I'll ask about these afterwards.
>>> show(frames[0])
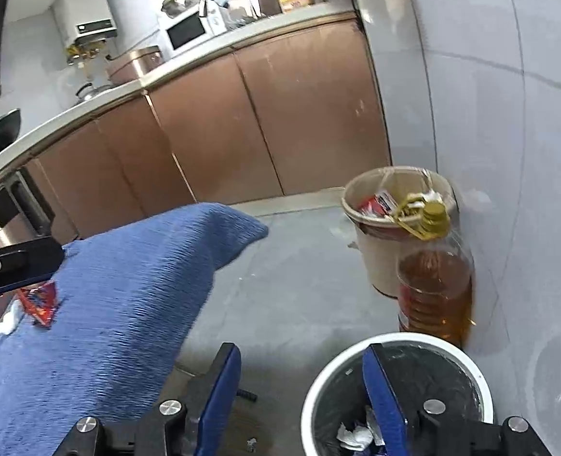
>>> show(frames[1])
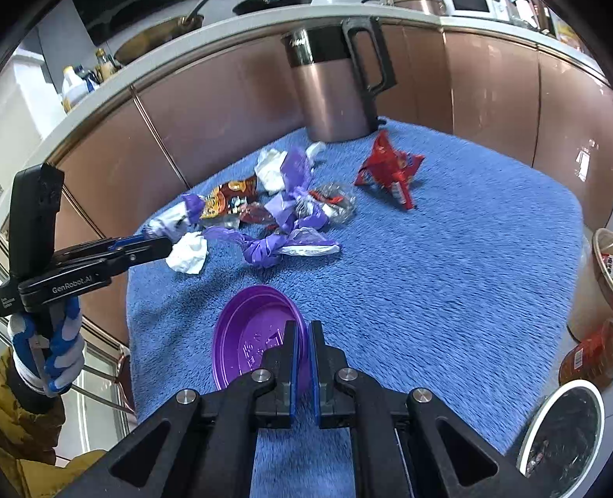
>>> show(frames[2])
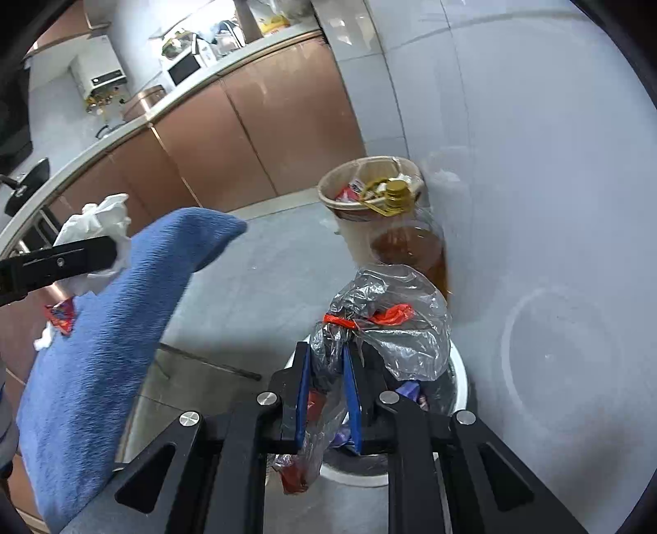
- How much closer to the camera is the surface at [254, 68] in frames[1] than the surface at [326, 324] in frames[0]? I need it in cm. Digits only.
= 32
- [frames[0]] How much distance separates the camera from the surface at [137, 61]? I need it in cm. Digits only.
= 128
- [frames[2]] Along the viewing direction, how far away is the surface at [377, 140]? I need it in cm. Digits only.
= 73
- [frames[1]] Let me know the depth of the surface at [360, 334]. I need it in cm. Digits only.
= 16
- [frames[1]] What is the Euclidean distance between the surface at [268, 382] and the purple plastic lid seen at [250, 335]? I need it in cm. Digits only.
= 9
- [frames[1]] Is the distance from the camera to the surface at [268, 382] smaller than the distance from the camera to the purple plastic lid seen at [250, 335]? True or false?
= True
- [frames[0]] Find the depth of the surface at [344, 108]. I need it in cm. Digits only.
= 98
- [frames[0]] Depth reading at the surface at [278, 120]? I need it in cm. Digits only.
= 107
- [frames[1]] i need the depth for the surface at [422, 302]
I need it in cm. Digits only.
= 17
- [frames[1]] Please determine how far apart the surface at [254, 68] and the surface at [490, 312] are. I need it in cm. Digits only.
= 62
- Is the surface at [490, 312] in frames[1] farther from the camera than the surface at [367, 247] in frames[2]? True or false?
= False
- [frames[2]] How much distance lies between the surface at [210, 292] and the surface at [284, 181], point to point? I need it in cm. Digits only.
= 59
